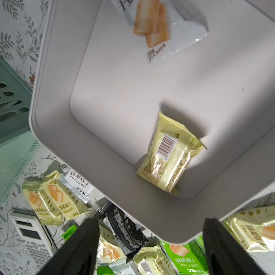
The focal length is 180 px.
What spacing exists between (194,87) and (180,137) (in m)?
0.045

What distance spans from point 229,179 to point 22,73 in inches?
10.56

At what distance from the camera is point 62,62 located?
0.167 metres

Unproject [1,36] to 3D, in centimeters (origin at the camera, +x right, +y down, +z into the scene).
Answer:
(-16.4, -11.5, 22.3)

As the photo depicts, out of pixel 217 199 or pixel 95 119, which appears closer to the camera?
pixel 217 199

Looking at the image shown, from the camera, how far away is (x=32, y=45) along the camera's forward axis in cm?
21.0

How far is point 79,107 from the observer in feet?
0.711

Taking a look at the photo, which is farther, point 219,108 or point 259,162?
point 219,108

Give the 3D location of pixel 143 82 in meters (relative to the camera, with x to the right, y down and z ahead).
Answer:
(0.007, -0.051, 0.171)

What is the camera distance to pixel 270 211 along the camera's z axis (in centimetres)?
17.0

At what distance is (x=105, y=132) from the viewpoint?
21.8 cm

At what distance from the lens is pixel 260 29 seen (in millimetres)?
117

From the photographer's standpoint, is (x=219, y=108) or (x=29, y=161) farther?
(x=29, y=161)

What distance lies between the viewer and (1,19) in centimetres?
21.2

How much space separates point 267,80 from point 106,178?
170 mm

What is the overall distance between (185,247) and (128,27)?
24.7cm

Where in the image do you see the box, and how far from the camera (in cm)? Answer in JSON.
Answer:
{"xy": [208, 82], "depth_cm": 14.6}

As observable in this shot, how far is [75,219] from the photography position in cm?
33.5
